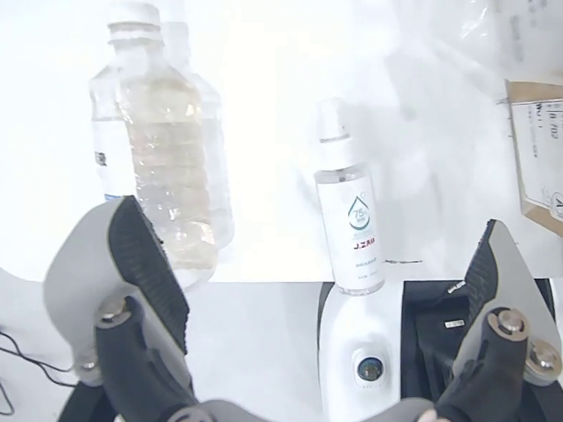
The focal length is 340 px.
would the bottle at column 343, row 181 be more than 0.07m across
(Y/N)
N
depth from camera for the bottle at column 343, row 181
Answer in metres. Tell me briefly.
The bottle at column 343, row 181 lies at roughly 0.225m from the camera.
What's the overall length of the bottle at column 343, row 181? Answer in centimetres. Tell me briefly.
Measured along its longest side, the bottle at column 343, row 181 is about 14.0cm.
